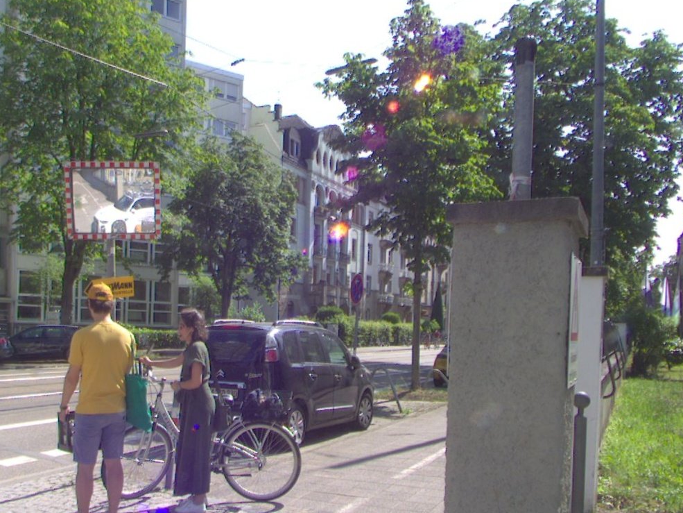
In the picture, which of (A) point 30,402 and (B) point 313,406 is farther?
(A) point 30,402

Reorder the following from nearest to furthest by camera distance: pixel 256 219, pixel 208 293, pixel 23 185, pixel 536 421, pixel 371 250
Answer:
pixel 536 421
pixel 23 185
pixel 256 219
pixel 208 293
pixel 371 250

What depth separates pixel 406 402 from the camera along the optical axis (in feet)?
50.2

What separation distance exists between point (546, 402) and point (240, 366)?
243 inches

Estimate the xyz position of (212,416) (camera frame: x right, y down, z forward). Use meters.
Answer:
(-1.07, 1.27, 5.47)

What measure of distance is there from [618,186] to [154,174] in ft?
82.9

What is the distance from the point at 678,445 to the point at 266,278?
117ft

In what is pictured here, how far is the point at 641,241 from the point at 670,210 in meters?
5.09

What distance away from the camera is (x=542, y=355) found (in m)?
2.78

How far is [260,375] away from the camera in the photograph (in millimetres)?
8378

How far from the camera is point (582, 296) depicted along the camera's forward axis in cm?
283

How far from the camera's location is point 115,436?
15.5 feet

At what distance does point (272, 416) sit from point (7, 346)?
19592mm

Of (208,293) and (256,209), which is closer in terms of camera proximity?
(256,209)

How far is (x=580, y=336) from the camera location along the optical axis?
9.08 feet

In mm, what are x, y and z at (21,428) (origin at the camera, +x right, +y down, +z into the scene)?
(-4591, 2350, 9079)

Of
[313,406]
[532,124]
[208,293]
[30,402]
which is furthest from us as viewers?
[208,293]

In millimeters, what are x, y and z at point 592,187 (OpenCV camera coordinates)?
(10337, -2683, 30848)

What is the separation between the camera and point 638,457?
7.34 metres

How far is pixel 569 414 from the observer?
9.04ft

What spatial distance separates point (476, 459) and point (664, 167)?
26989 mm

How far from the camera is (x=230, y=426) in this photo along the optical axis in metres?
5.60

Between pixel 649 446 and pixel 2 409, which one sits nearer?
pixel 649 446
